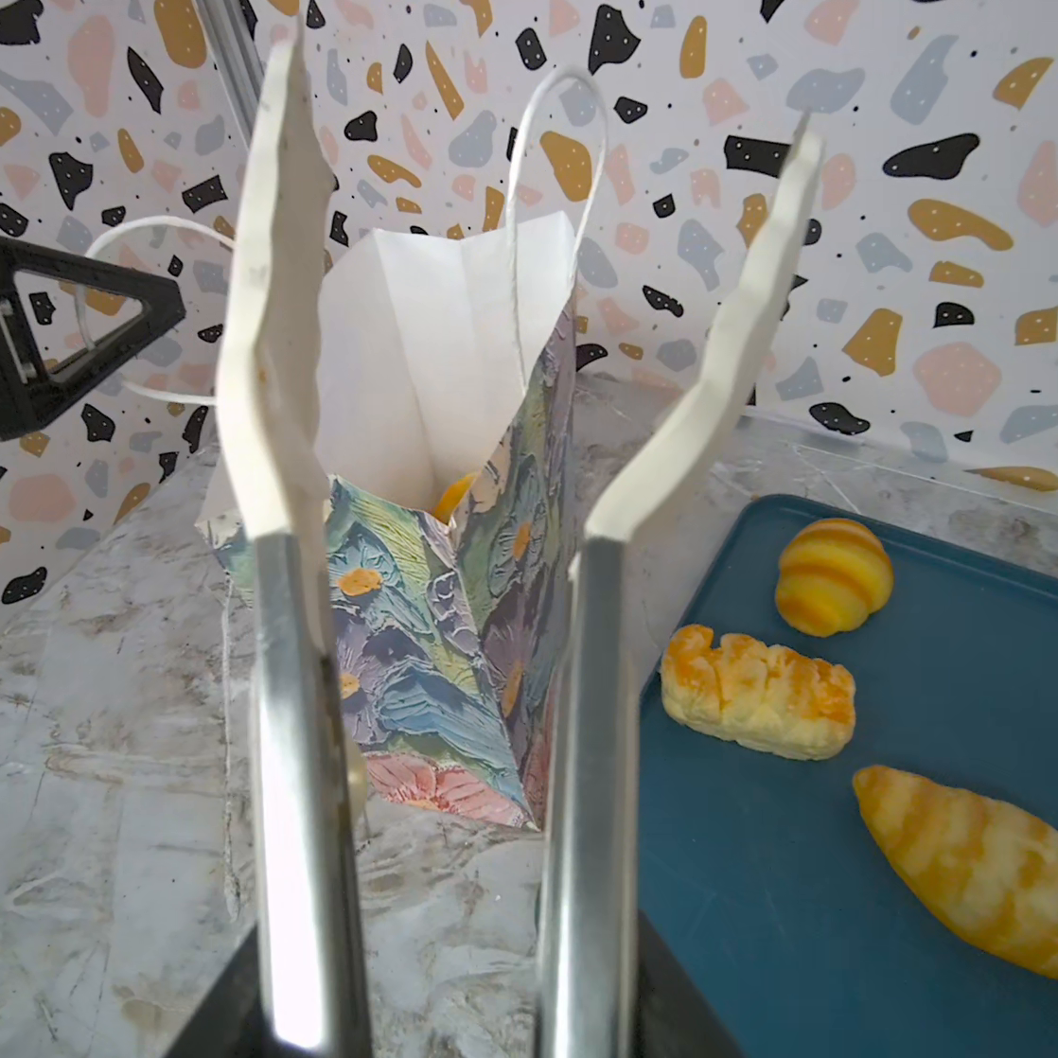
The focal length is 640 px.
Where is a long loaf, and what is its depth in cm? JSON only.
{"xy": [1013, 881], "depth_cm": 30.6}
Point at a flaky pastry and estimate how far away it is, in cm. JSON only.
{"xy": [757, 694], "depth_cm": 38.4}
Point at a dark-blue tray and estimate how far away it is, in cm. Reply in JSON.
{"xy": [1031, 608], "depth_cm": 43.2}
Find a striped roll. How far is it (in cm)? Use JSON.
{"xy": [833, 575], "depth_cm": 42.8}
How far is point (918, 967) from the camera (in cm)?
32.8
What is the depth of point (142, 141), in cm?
63.5
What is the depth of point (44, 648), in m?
0.58
